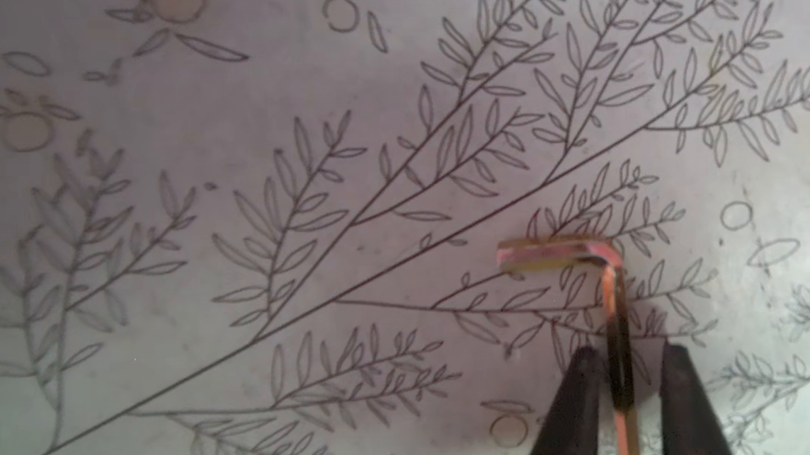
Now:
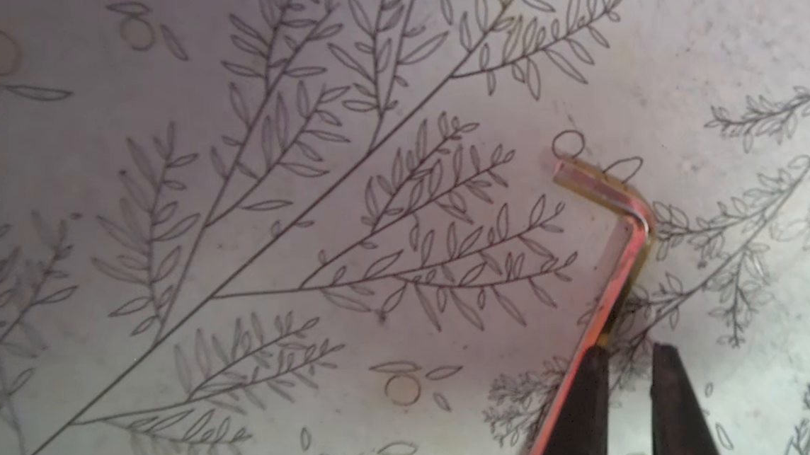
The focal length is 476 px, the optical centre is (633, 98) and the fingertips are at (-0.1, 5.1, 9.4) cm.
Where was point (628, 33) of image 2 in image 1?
out of view
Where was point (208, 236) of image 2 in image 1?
[350, 236]
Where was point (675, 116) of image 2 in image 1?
out of view
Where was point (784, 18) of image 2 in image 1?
out of view
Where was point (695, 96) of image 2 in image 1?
out of view
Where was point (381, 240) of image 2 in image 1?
[531, 274]
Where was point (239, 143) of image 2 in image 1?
[414, 147]
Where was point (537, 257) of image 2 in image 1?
[678, 318]
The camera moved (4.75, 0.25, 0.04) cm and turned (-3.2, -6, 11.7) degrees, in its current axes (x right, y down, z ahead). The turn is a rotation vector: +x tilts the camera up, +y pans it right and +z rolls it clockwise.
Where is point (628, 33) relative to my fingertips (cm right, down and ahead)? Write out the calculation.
Same point in image 1: out of view, so can't triangulate
Depth ≈ 9.2 cm
Right of the camera = (x - centre x) · depth / focal length = (628 - 633) · 9.2 / 476 = -0.1 cm
Down from the camera = (y - centre y) · depth / focal length = (33 - 98) · 9.2 / 476 = -1.3 cm
Offset = (right, down, depth) - fingertips = (-0.1, -1.3, 9.2) - (-0.1, 5.1, 9.4) = (0.0, -6.4, -0.2) cm
Between the fingers? no
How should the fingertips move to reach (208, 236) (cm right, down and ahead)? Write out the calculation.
Same point in image 1: (350, 236)
Lens distortion: small
With the camera's turn undone = (350, 236) rotated by (3.2, 6, -11.7) degrees = (446, 247)
Disparity in x = 446 - 208 = 238 px
Pixels from centre = 446 - 633 = -187 px
Depth = (focal length · move right - pixels from centre · move ahead) / disparity = (476 · 4.75 - (-187) · 0.04) / 238 = (2261 - (-7.48)) / 238 = 2268.48 / 238 = 9.5 cm
Right of the camera ≈ -8.5 cm
Down from the camera ≈ 2.6 cm
Offset = (right, down, depth) - fingertips = (-8.5, 2.6, 9.5) - (-0.1, 5.1, 9.4) = (-8.4, -2.5, 0.1) cm
Between the fingers? no
